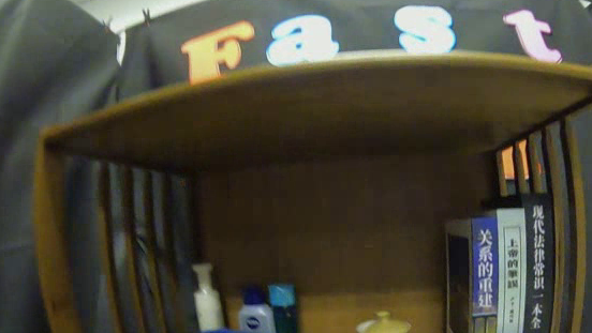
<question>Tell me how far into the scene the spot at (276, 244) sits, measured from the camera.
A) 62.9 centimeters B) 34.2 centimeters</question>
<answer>A) 62.9 centimeters</answer>
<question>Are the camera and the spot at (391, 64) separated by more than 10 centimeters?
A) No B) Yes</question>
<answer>B) Yes</answer>
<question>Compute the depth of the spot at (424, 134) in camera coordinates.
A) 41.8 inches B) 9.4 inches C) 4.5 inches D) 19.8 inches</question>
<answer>D) 19.8 inches</answer>
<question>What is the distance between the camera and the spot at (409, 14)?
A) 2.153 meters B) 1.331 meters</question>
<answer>B) 1.331 meters</answer>
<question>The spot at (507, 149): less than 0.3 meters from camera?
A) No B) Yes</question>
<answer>A) No</answer>
